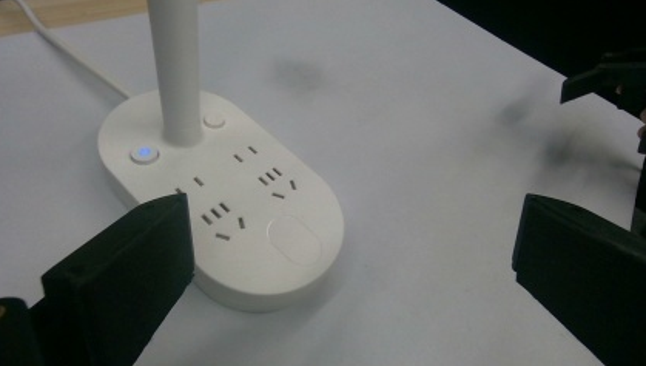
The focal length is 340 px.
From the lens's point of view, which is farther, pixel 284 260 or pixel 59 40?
pixel 59 40

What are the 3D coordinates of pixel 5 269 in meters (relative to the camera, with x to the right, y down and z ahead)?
(-0.169, 0.046, 0.177)

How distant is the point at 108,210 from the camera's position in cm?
21.0

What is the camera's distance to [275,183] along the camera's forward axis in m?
0.217

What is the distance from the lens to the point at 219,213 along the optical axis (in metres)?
0.193

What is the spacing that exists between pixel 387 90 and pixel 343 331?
261mm

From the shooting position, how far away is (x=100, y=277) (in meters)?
0.057

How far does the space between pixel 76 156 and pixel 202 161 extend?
0.093 meters

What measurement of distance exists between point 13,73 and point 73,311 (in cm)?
30.0

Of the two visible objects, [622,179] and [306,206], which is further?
[622,179]

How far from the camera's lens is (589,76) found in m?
0.323

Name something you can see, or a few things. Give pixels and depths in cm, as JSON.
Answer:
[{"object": "stem", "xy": [174, 67], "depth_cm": 17.1}, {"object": "lit blue button", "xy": [144, 155], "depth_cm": 20.1}]

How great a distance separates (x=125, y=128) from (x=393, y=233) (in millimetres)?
199

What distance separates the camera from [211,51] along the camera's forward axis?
33.1 centimetres

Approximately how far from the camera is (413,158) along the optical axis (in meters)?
0.312

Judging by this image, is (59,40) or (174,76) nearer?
(174,76)

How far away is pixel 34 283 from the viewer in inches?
6.96

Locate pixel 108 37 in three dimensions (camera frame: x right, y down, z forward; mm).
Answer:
(-198, -134, 306)
